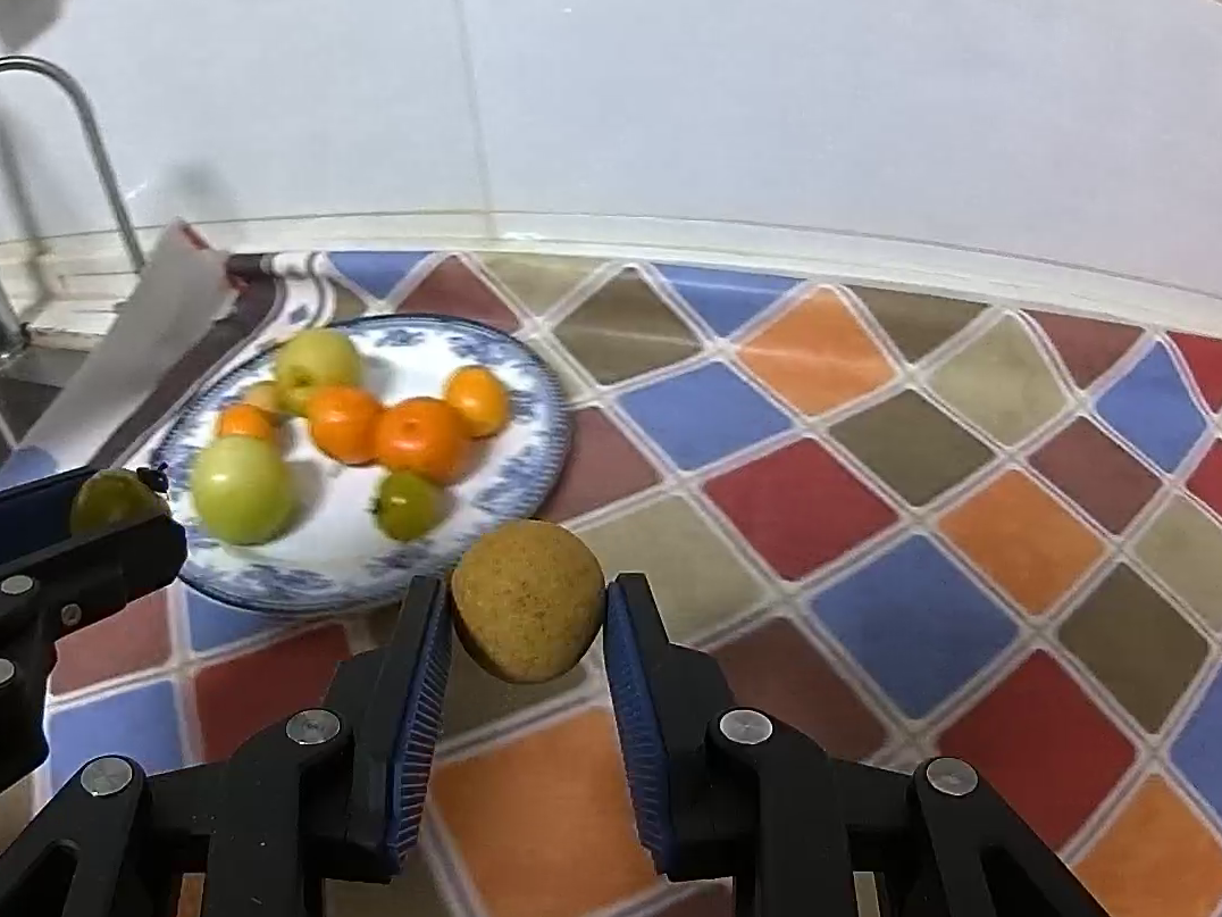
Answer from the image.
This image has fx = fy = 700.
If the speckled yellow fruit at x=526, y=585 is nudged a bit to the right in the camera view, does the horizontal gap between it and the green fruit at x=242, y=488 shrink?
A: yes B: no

B

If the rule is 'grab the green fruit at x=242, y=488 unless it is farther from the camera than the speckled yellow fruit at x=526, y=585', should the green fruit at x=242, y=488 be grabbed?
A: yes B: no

B

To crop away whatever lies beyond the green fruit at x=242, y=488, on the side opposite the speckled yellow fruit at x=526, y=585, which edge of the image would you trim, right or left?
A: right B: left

B

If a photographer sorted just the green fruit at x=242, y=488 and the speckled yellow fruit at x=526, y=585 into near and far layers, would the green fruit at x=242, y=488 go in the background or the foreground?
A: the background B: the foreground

A

